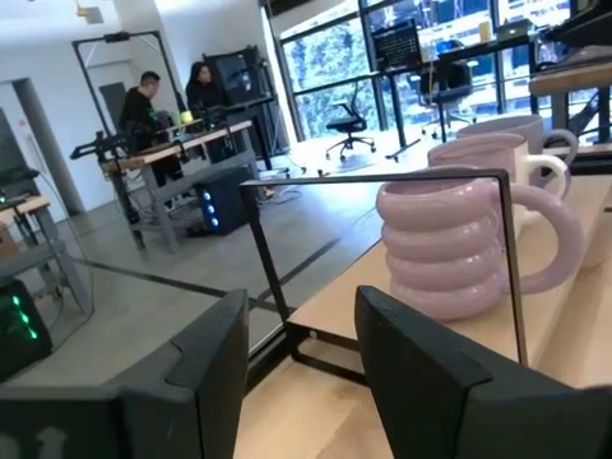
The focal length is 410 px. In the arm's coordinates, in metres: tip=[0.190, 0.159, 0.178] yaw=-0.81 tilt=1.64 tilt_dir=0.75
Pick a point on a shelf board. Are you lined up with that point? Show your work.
Shelf board: pixel (324, 314)
Where the gripper would land if lowered straight down: below the image
Offset right in the image ~ 0.013 m
Offset up in the image ~ 0.244 m
Image right, in the arm's axes = (cos(yaw), sin(yaw)) = (cos(-0.81), sin(-0.81)) = (0.689, -0.724)
Image up, in the arm's axes = (-sin(yaw), cos(yaw)) = (0.724, 0.689)
Move = offset right * image right + offset up * image up = 0.013 * (0.689, -0.724) + 0.244 * (0.724, 0.689) = (0.186, 0.159) m
Goal = tip + move = (0.190, 0.159) + (0.186, 0.159) = (0.376, 0.318) m
Length of the move = sqrt(0.186**2 + 0.159**2) = 0.245 m
Lined up (within 0.02 m)? 0.245 >= 0.02, so no
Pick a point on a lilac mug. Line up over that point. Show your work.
Lilac mug: pixel (440, 214)
Where the gripper would land if lowered straight down: below the image
Offset right in the image ~ 0.105 m
Offset up in the image ~ 0.178 m
Image right, in the arm's axes = (cos(yaw), sin(yaw)) = (cos(-0.81), sin(-0.81)) = (0.689, -0.724)
Image up, in the arm's axes = (-sin(yaw), cos(yaw)) = (0.724, 0.689)
Move = offset right * image right + offset up * image up = 0.105 * (0.689, -0.724) + 0.178 * (0.724, 0.689) = (0.201, 0.047) m
Goal = tip + move = (0.190, 0.159) + (0.201, 0.047) = (0.391, 0.206) m
Length of the move = sqrt(0.201**2 + 0.047**2) = 0.206 m
Lined up already (within 0.02 m)? 0.206 >= 0.02, so no
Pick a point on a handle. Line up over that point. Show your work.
Handle: pixel (531, 196)
Where the gripper would land if lowered straight down: below the image
Offset right in the image ~ 0.161 m
Offset up in the image ~ 0.169 m
Image right, in the arm's axes = (cos(yaw), sin(yaw)) = (cos(-0.81), sin(-0.81)) = (0.689, -0.724)
Image up, in the arm's axes = (-sin(yaw), cos(yaw)) = (0.724, 0.689)
Move = offset right * image right + offset up * image up = 0.161 * (0.689, -0.724) + 0.169 * (0.724, 0.689) = (0.233, 0.000) m
Goal = tip + move = (0.190, 0.159) + (0.233, 0.000) = (0.423, 0.159) m
Length of the move = sqrt(0.233**2 + 0.000**2) = 0.233 m
Lined up already (within 0.02 m)? 0.233 >= 0.02, so no
